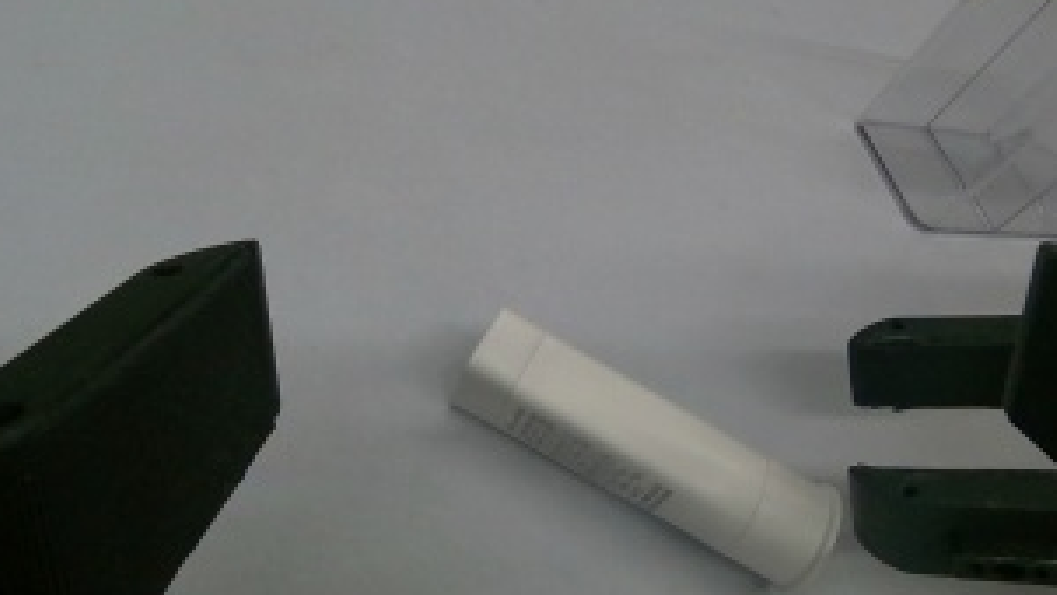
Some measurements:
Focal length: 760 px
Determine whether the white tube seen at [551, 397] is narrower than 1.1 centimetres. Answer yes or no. No.
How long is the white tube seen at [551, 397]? About 8.8 centimetres.
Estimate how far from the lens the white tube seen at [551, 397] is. About 16.7 centimetres.
